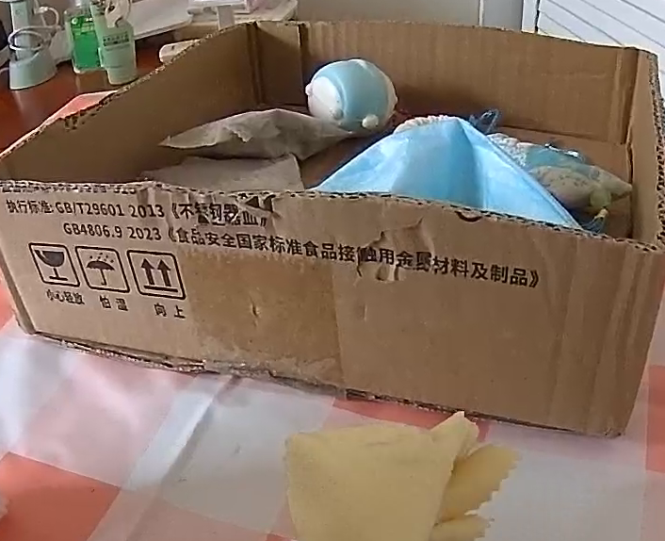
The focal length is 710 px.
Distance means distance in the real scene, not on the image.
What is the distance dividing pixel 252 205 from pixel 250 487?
0.289ft

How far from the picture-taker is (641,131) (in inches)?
12.61

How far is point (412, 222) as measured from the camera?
0.636 ft

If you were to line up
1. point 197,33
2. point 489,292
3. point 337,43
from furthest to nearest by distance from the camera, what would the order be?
1. point 197,33
2. point 337,43
3. point 489,292

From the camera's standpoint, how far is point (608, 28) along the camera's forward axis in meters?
0.715

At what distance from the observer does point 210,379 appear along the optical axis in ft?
0.841

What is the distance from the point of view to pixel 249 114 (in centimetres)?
34.3

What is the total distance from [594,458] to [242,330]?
0.126 m

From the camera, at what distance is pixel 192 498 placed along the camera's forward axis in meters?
0.213

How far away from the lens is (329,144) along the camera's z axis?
376mm

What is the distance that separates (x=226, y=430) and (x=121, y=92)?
0.186 meters

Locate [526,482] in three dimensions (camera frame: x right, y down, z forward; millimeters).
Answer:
(61, 65, 208)

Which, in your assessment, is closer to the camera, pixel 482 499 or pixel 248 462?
pixel 482 499

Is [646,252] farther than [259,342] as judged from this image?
No

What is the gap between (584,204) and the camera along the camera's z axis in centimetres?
28.7

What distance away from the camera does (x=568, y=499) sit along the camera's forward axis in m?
0.201

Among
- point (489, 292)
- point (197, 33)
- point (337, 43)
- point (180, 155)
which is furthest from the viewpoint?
point (197, 33)

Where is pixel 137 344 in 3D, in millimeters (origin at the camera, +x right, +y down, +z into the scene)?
(-75, 27, 264)

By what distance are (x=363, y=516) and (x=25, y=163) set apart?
21.9 cm

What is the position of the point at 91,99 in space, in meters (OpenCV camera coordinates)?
(-0.196, -0.146, 0.547)

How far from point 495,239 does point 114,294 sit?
141 millimetres

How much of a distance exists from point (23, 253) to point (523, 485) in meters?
0.201

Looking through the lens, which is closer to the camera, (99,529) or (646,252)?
(646,252)
